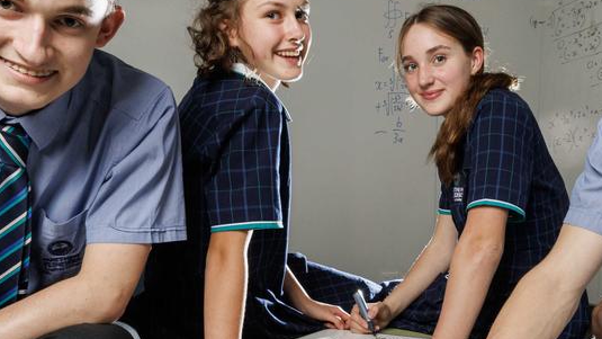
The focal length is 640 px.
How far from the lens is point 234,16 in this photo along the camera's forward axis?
1535 mm

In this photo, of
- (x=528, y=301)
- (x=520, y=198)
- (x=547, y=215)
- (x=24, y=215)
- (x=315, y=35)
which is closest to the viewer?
(x=528, y=301)

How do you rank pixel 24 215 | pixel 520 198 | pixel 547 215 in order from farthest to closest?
pixel 547 215
pixel 520 198
pixel 24 215

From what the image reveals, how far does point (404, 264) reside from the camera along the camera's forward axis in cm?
356

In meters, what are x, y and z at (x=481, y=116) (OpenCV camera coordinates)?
(0.41, -0.12, 1.41)

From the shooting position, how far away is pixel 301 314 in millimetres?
1587

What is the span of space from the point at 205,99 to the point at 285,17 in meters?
0.29

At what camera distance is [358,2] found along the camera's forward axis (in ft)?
11.2

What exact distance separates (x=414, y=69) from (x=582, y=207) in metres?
0.88

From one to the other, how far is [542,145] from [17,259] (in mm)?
1210

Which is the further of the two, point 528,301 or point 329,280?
point 329,280

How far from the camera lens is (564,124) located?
146 inches

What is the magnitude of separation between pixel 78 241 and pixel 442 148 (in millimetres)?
890

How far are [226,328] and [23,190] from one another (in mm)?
374

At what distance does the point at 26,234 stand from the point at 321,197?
235 centimetres

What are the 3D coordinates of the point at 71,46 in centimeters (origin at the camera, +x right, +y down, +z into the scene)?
(-31, -17, 98)

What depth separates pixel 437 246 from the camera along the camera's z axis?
175cm

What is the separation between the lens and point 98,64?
1.17 m

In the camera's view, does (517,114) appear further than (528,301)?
Yes

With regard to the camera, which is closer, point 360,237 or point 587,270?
point 587,270

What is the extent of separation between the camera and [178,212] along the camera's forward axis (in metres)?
1.11

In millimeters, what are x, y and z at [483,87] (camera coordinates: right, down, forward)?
(470, -210, 1592)

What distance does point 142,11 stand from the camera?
3.03m
